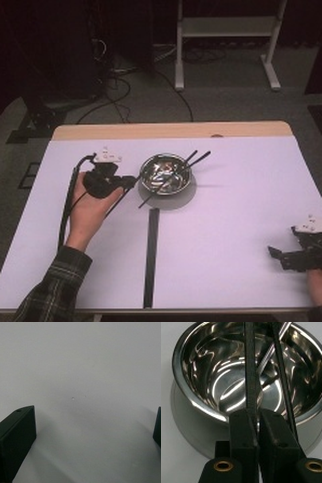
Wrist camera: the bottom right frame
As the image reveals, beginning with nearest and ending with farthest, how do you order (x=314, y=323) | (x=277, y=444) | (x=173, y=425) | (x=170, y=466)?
(x=277, y=444)
(x=170, y=466)
(x=173, y=425)
(x=314, y=323)

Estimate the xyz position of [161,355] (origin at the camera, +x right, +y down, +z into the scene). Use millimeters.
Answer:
(-90, -53, 262)

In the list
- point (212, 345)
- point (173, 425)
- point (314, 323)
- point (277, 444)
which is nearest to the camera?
point (277, 444)

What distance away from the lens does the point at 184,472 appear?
0.19 m

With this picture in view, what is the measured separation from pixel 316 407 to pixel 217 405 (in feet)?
0.29

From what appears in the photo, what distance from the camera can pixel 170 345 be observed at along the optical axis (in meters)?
0.27

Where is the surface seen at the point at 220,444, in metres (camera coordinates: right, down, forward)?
(-0.008, 0.017, 0.092)

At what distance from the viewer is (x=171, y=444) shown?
202mm

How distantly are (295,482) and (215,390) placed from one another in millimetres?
169

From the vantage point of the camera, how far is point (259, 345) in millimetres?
248

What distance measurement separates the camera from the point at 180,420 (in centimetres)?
21.2

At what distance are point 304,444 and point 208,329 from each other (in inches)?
5.51

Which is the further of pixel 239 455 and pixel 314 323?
pixel 314 323

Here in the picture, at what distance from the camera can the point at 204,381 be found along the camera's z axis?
0.741 ft

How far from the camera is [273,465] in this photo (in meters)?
0.07

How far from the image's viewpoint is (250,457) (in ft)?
0.25

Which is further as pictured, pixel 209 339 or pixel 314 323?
pixel 314 323

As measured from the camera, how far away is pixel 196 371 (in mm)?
217

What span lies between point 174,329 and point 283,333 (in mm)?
137

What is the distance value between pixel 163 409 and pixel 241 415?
143 mm

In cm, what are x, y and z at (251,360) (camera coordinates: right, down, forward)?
(0.5, -2.1, 11.8)

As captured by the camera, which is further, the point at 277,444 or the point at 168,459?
the point at 168,459

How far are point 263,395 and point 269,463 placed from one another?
0.16m
